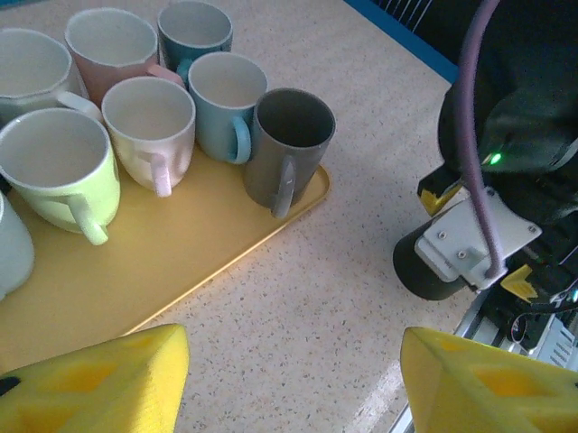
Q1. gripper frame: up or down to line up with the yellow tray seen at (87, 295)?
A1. down

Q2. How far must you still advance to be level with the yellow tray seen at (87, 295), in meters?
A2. approx. 0.185 metres

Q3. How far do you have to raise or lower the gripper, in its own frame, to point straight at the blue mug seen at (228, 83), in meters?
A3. 0.028 metres up

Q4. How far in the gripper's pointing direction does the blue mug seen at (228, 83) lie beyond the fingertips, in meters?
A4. approx. 0.341 metres

